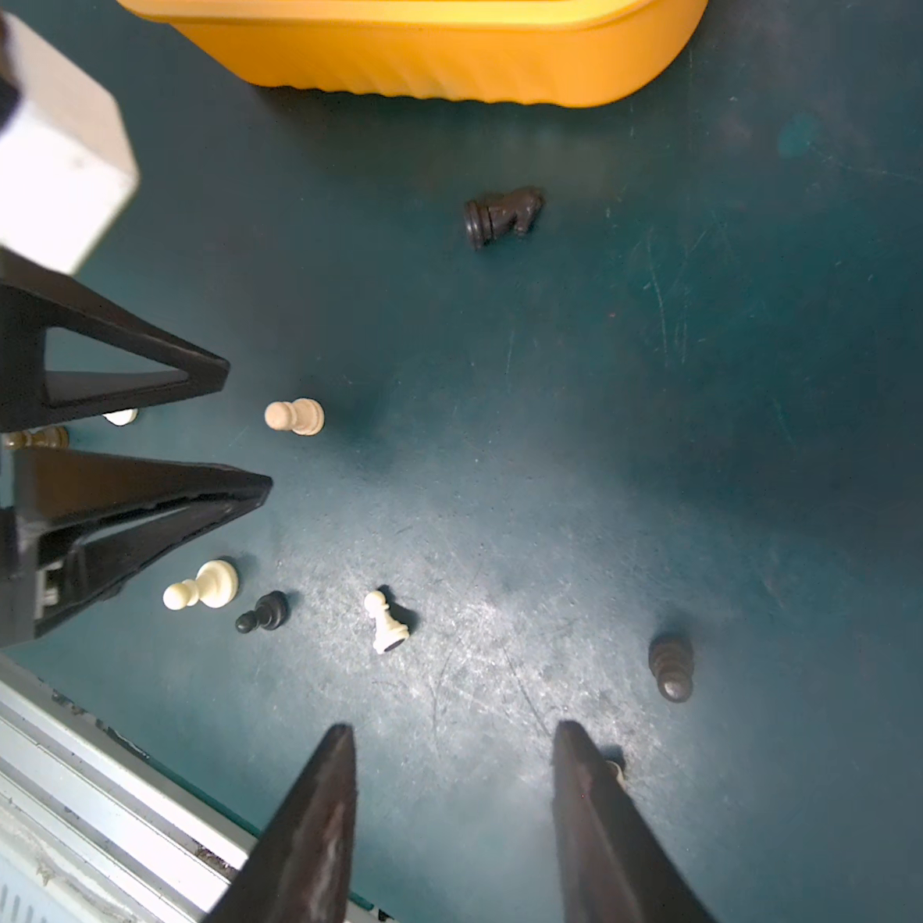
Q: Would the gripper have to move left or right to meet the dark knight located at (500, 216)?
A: right
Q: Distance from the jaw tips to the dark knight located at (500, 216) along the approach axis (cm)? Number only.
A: 17.1
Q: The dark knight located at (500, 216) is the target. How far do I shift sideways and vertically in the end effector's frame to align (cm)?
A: right: 2.5, up: 7.5
